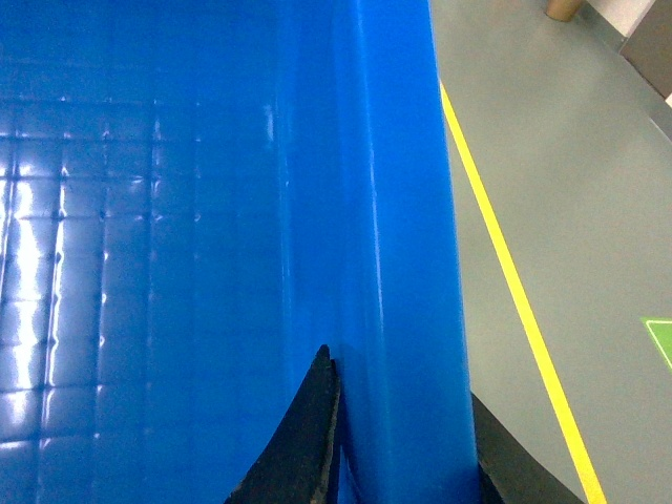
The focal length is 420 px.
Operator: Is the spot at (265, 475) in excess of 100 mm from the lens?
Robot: No
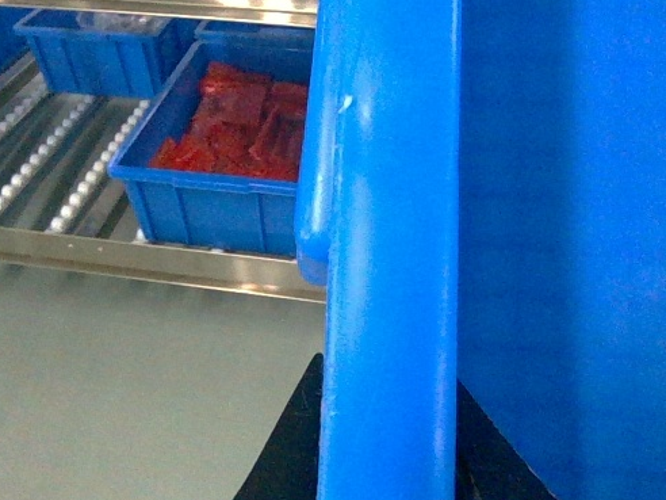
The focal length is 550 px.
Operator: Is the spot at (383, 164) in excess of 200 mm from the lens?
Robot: No
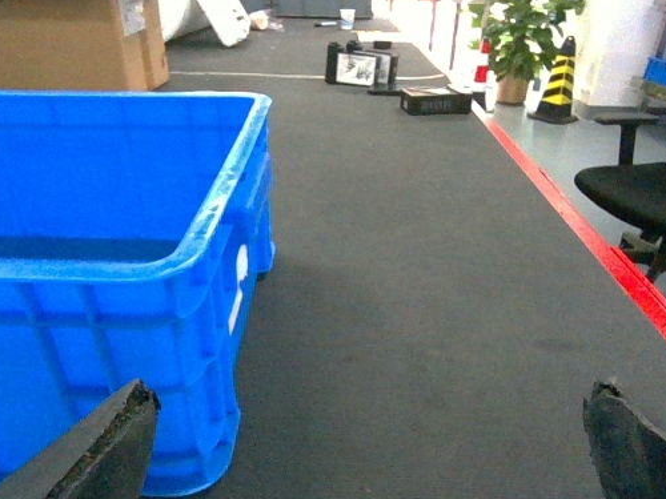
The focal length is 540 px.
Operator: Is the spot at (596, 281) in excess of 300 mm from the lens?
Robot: Yes
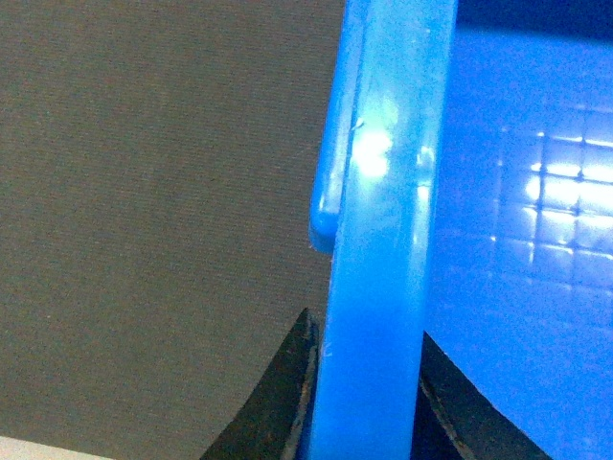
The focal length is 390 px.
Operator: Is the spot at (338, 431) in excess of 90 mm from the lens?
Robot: No
